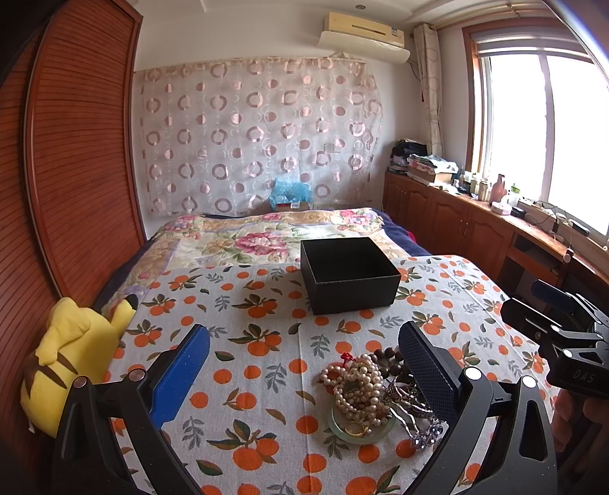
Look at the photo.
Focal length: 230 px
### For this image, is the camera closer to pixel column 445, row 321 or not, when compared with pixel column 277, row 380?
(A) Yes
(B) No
B

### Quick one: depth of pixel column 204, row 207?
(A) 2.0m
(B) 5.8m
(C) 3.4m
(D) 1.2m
A

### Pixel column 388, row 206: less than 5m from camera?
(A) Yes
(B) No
A

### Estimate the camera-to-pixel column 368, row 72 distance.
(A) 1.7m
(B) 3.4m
A

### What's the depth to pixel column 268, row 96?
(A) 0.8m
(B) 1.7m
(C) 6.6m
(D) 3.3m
B

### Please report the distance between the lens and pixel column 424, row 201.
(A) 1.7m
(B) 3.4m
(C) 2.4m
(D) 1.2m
A

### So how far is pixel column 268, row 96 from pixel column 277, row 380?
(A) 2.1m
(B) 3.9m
A

